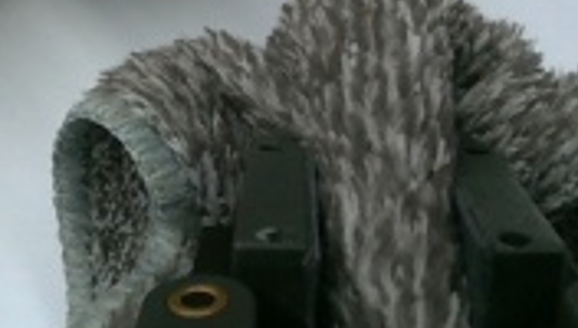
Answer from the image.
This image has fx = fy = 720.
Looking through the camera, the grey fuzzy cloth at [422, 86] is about 3.7 inches away.
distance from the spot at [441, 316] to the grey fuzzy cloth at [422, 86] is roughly 1.3 inches
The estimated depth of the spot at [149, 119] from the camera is 4.0 inches.
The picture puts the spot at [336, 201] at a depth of 3.4 inches.
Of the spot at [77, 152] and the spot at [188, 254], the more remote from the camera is the spot at [77, 152].
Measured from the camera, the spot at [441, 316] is 2.9 inches away.
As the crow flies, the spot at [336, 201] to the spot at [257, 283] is 0.7 inches.
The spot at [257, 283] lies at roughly 2.9 inches from the camera.
